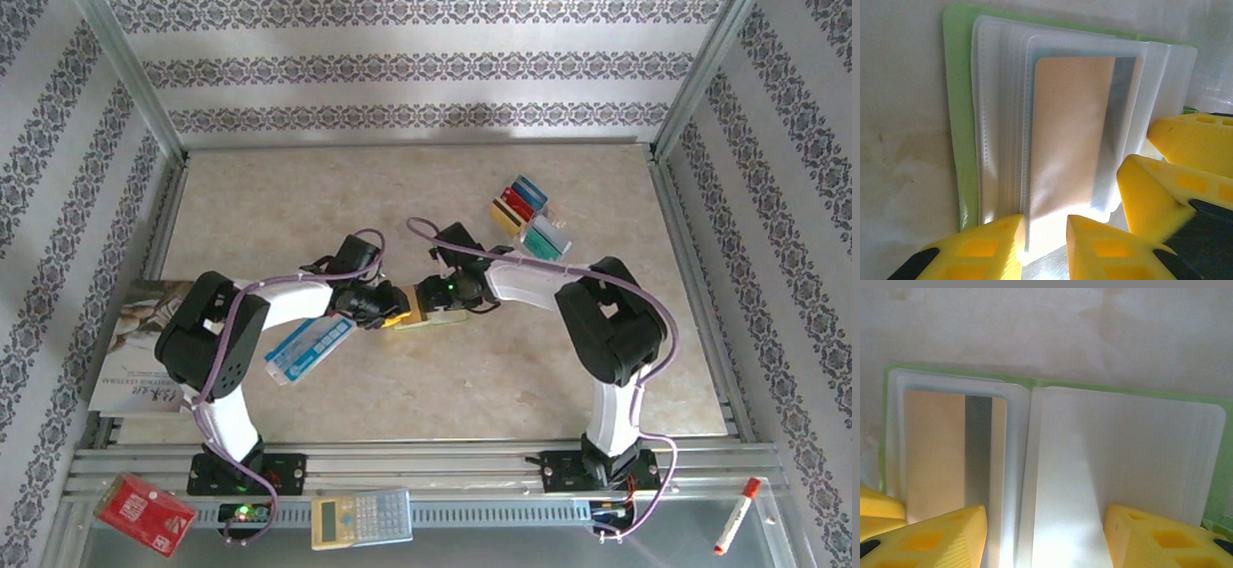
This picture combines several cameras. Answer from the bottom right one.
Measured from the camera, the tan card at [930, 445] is 10.3 centimeters away.
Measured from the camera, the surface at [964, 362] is 10.6 centimeters away.
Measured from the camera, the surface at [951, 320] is 10.6 centimeters away.
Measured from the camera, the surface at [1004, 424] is 9.9 centimeters away.
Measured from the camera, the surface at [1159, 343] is 8.2 centimeters away.
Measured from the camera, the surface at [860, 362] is 12.5 centimeters away.
